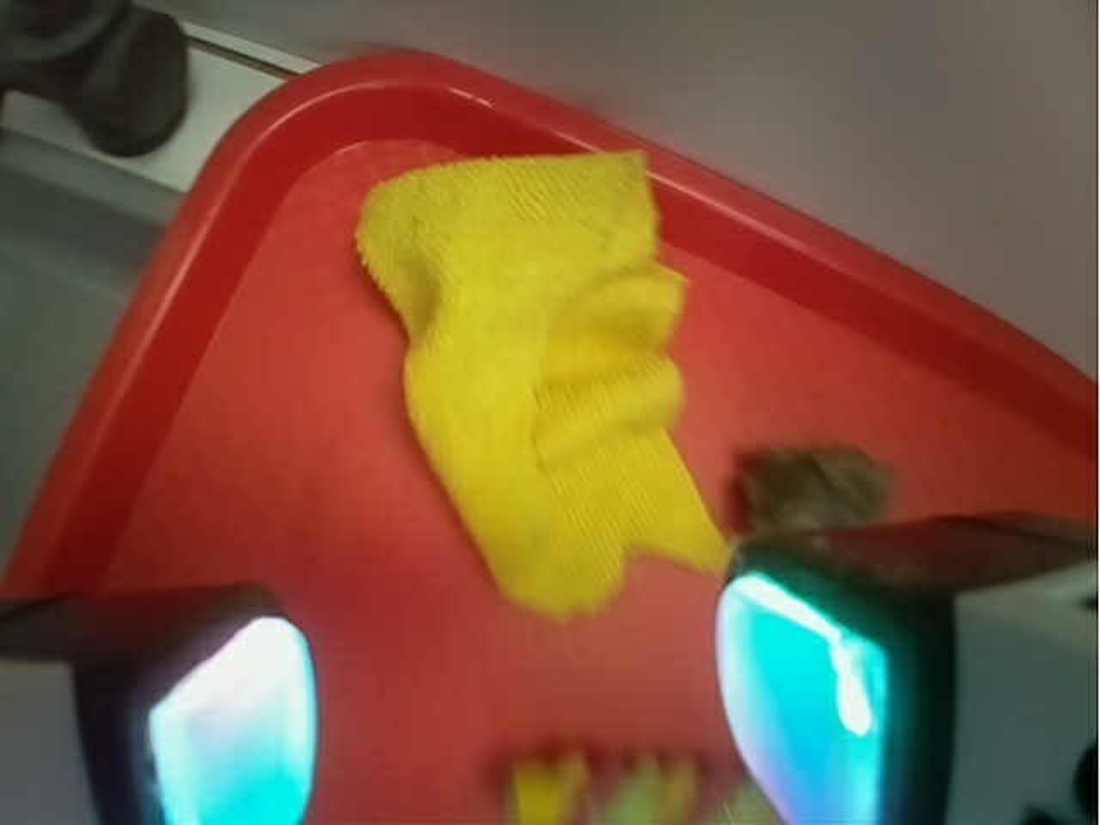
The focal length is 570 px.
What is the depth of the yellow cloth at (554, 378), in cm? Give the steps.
True span ≈ 11.2 cm
Endpoints: (488, 158), (618, 586)
Span in the image = √((618 - 488)² + (586 - 158)²) = 447 px
Depth = focal length × true span / span in the image = 570 × 11.2 / 447 = 14.3 cm
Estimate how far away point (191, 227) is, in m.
0.14
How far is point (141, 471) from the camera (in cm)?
14.2
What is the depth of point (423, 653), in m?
0.15
